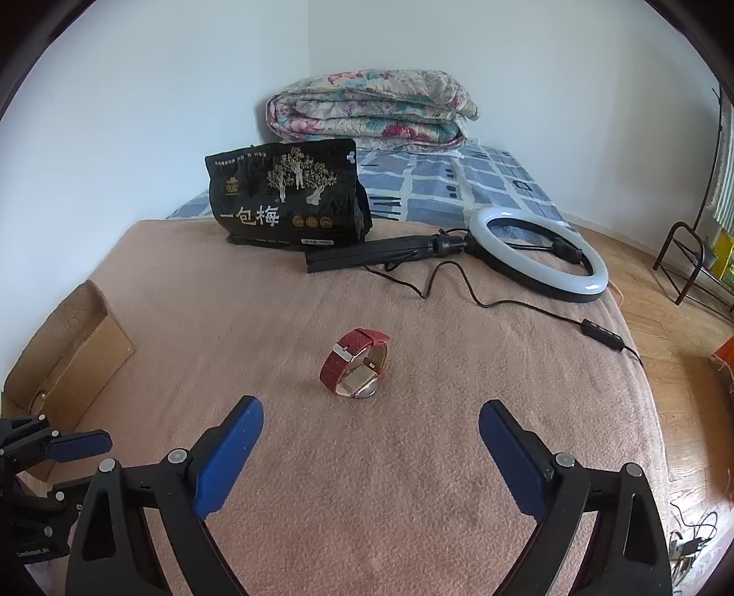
Of the spot at pixel column 354, row 196 and the spot at pixel column 539, row 207, the lower depth value goes to the spot at pixel column 354, row 196.
As for the spot at pixel column 269, row 457 and the spot at pixel column 449, row 255, the farther away is the spot at pixel column 449, row 255.
The spot at pixel column 257, row 261 has a depth from the camera of 0.367m.
Relative to the camera, the spot at pixel column 291, row 218 sits at a depth of 0.338m.
Looking through the camera, the spot at pixel column 198, row 321 is about 0.287m away.
